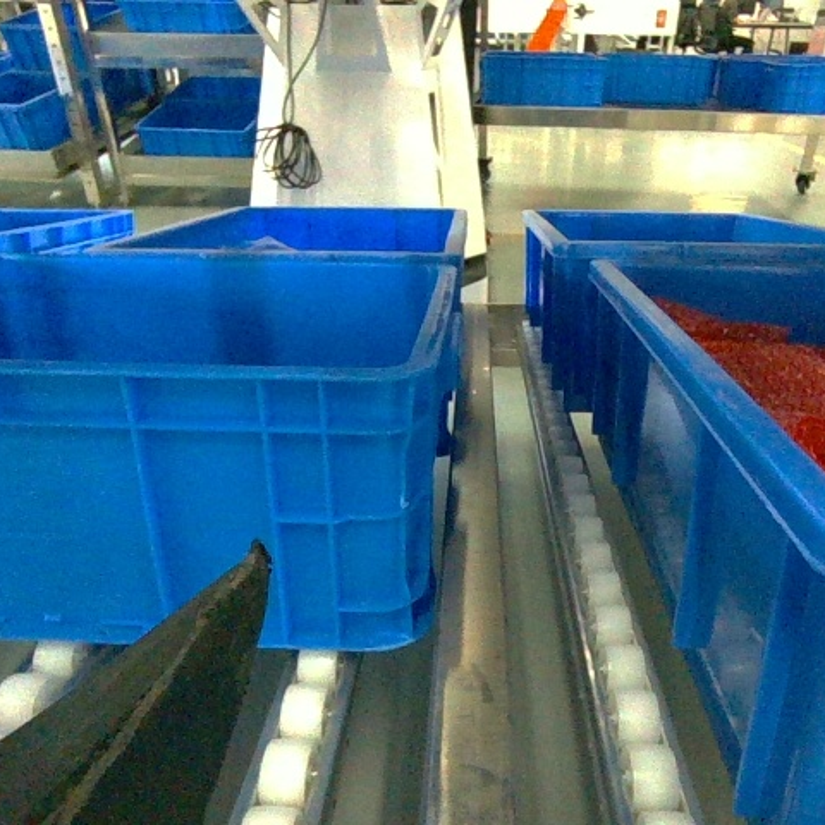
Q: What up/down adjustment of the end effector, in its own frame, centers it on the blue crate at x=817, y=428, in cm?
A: 14.6 cm down
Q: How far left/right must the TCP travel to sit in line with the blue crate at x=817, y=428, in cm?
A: 20.6 cm to the right
